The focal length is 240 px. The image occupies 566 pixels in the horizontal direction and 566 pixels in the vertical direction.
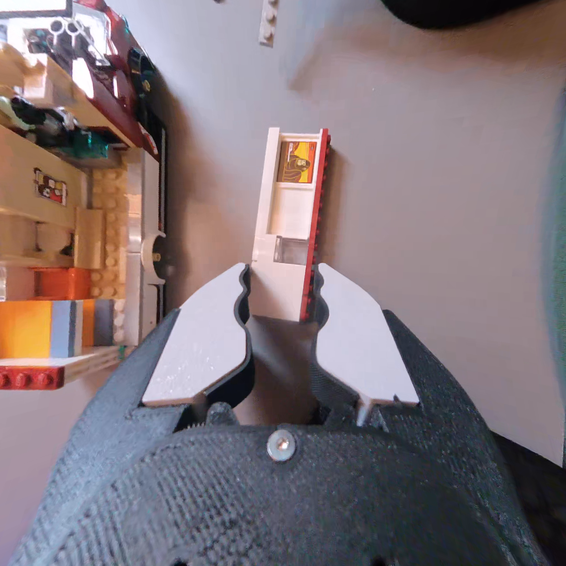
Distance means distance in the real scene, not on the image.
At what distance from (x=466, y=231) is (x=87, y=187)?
221mm

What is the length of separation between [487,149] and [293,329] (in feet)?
0.54

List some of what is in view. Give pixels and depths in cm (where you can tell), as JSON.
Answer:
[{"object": "dark red studded strip", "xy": [317, 214], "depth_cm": 13.9}, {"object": "light grey studded strip", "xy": [268, 24], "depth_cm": 15.0}, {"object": "plain grey tabletop", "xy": [429, 153], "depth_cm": 14.8}, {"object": "partly built brick model", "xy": [76, 214], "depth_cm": 12.3}, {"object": "long white panel", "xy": [288, 214], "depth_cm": 14.4}, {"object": "clear pane", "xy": [289, 249]}]

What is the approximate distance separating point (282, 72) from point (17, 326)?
0.646ft

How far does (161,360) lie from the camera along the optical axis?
72 mm

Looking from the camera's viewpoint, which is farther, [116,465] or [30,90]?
[30,90]

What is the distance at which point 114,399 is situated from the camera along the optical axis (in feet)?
0.20

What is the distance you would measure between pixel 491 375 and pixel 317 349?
13.6 cm

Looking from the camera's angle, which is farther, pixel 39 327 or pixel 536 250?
pixel 536 250

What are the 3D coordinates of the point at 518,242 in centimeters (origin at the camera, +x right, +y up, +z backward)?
(14.3, 2.4, -14.4)

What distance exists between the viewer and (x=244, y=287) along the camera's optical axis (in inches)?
4.44

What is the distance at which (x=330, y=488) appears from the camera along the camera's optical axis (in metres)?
0.04

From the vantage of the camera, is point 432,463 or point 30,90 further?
point 30,90

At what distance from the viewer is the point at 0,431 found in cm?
14.8

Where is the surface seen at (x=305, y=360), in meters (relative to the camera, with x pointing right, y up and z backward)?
(0.014, -0.047, -0.146)

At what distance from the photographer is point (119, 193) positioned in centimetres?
13.3

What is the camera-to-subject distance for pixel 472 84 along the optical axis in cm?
14.8

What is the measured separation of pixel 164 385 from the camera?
6.5cm
